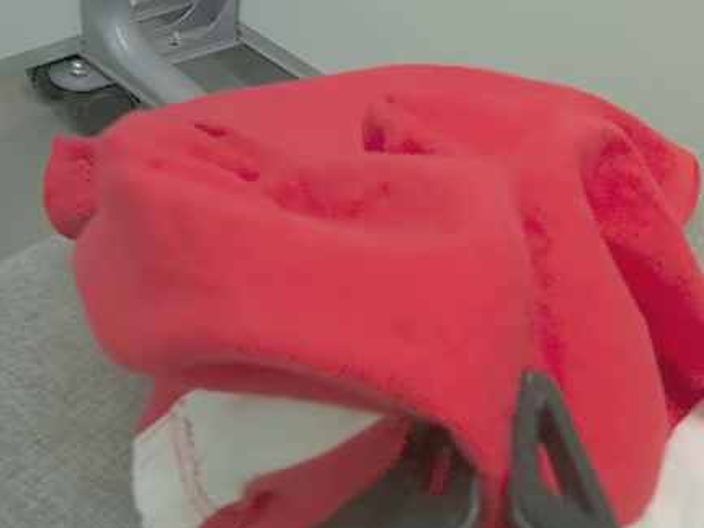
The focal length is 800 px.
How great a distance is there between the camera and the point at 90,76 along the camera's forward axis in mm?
798

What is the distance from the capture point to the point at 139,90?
30.14 inches

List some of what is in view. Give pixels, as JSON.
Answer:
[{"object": "garment", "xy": [387, 264]}]

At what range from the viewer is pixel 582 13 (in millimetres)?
642

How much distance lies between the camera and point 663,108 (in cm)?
62.7
